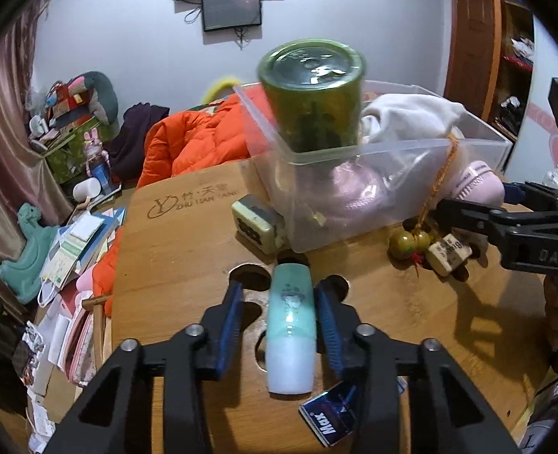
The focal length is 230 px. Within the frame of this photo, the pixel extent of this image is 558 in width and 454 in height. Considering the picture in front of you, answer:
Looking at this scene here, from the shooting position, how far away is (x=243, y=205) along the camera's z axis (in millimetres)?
142

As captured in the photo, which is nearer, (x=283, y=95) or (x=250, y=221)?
(x=283, y=95)

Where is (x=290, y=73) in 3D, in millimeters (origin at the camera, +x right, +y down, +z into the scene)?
(4, -55, 69)

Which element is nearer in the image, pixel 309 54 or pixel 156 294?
pixel 309 54

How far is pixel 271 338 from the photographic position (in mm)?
99

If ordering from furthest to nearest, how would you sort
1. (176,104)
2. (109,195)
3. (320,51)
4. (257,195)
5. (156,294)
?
(176,104) > (109,195) > (257,195) > (156,294) > (320,51)

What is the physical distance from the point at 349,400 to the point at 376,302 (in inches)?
2.36

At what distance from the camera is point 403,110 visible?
137mm

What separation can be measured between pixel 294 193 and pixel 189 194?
0.402 ft

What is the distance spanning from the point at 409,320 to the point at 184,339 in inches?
4.68

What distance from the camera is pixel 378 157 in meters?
0.101

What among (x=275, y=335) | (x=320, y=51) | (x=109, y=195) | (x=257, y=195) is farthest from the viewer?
(x=109, y=195)

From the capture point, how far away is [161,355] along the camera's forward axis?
65 mm

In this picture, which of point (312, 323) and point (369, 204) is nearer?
point (312, 323)

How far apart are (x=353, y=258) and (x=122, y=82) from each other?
1874 mm

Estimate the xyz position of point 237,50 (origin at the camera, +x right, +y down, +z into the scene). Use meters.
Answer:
(-0.294, -1.245, 1.237)

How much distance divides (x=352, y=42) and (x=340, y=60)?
194.9 cm

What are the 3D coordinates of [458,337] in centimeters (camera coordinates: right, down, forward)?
(11.1, 6.9, 9.6)

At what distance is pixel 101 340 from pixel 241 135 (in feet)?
1.119

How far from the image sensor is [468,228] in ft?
0.362

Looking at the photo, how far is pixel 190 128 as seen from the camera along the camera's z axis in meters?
0.357

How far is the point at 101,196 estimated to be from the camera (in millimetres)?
724

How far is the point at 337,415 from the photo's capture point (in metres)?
0.075
